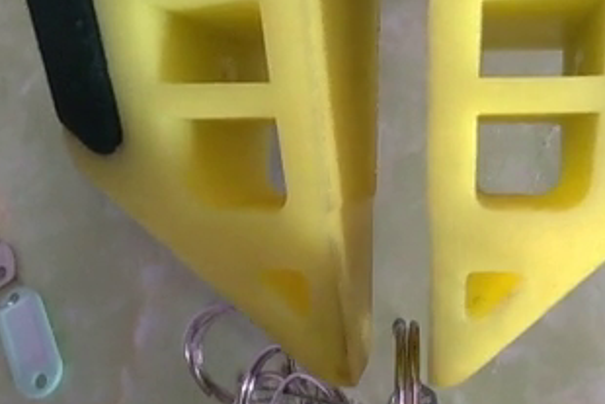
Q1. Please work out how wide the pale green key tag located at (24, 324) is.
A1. 2.2 centimetres.

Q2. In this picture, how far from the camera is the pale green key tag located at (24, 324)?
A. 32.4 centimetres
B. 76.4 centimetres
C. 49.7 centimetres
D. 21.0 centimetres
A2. A

